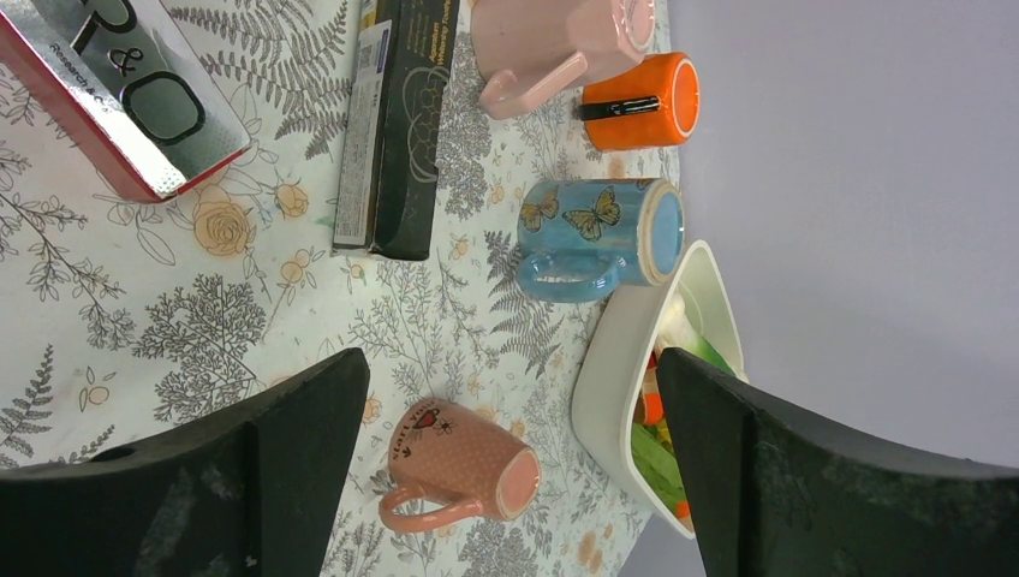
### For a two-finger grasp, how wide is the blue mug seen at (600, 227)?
Roughly 13 cm.

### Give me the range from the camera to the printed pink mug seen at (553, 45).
Roughly 34 cm.

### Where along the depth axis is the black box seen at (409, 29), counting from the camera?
Roughly 27 cm.

